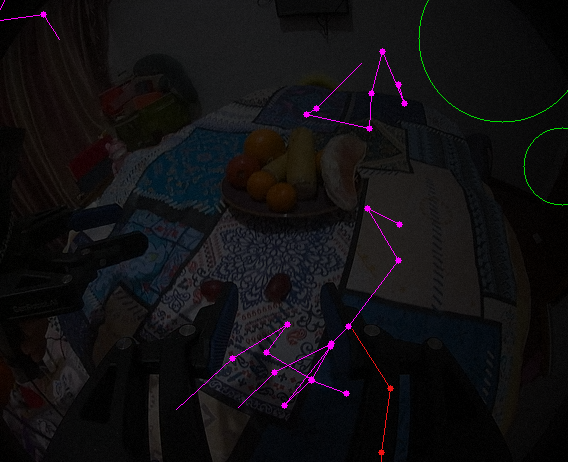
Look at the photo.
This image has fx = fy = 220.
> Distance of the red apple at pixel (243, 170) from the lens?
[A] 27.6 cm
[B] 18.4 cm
[A] 27.6 cm
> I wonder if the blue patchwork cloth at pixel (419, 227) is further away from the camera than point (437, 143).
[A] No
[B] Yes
[A] No
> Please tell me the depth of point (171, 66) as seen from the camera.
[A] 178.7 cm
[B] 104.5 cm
[B] 104.5 cm
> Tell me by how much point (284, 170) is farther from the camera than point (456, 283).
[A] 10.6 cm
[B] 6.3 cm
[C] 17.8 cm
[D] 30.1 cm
[A] 10.6 cm
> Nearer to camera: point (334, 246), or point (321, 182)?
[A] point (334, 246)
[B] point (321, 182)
[A] point (334, 246)
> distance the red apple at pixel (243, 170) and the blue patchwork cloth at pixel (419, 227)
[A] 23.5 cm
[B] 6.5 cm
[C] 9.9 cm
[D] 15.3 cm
[A] 23.5 cm
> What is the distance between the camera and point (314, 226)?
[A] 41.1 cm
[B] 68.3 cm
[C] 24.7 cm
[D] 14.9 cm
[C] 24.7 cm
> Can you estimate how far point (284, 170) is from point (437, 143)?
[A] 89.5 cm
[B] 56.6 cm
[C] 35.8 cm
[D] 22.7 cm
[C] 35.8 cm
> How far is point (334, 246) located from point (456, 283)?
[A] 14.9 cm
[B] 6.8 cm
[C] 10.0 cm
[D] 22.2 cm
[A] 14.9 cm
